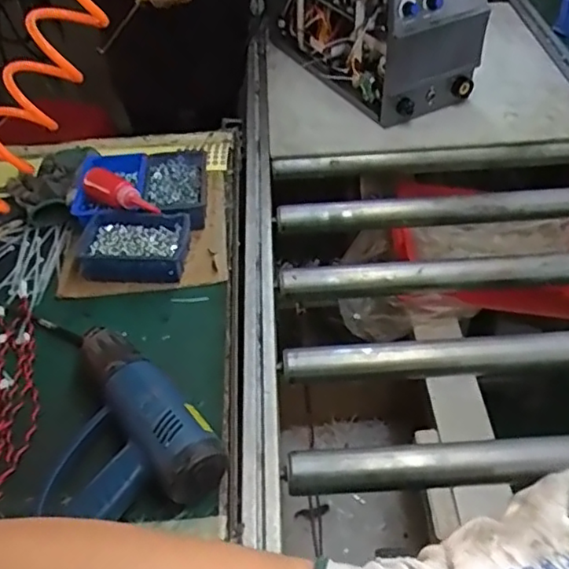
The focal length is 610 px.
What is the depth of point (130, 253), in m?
0.826
